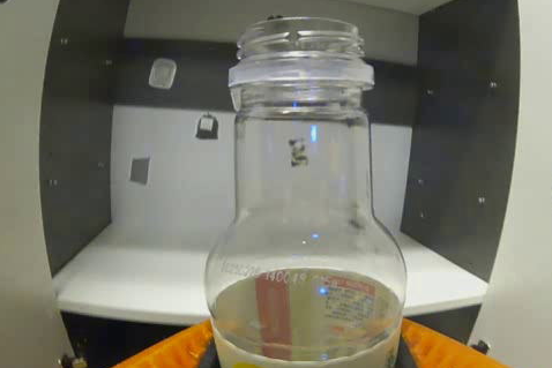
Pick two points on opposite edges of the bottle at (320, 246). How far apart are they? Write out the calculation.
True size ≈ 5.4 cm
Edges: (216, 246), (400, 246)
Size in pixels = 400 − 216 = 184 px
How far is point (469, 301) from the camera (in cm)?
35.3
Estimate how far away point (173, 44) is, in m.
0.50
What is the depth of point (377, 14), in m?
0.58
